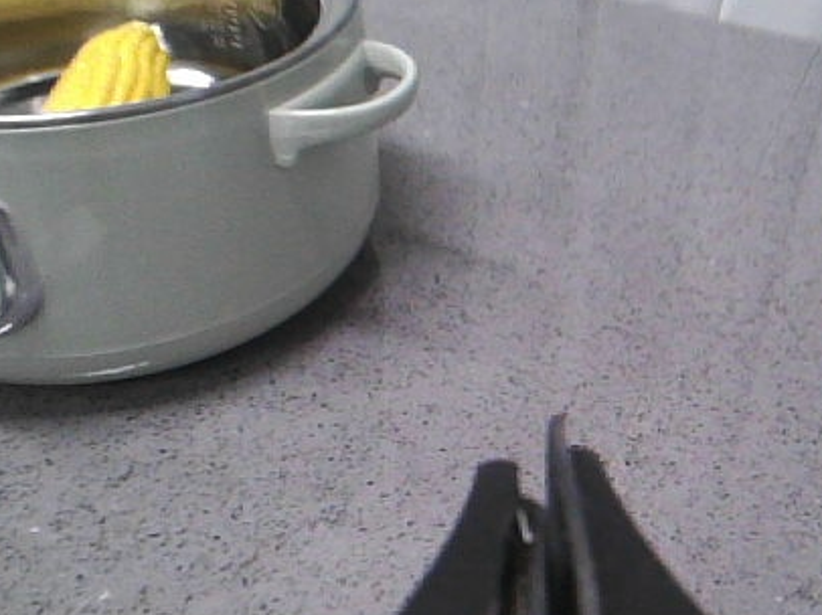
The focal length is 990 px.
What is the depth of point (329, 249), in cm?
43.5
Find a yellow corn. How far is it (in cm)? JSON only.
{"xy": [120, 65], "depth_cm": 47.2}
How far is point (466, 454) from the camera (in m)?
0.40
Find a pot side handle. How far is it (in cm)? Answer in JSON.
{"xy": [306, 122], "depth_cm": 37.0}
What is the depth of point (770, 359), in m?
0.46
